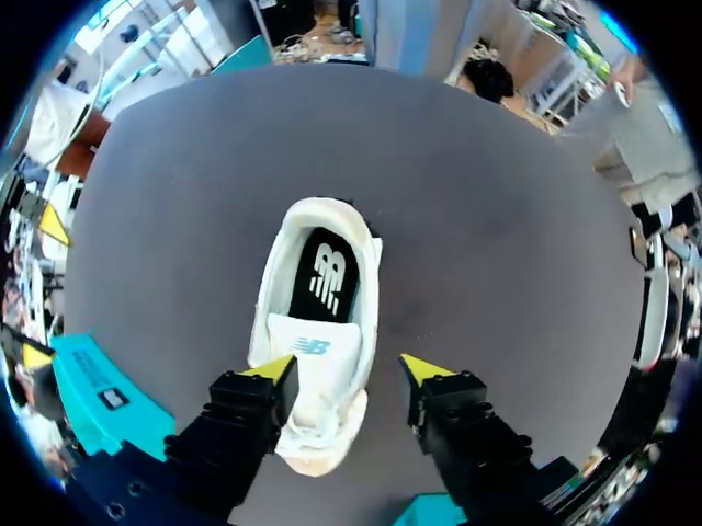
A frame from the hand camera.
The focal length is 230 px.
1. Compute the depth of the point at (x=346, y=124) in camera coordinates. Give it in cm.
Roughly 26.5cm
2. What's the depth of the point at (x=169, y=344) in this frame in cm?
Roughly 25.2cm
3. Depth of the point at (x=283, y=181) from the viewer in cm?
Roughly 26.1cm
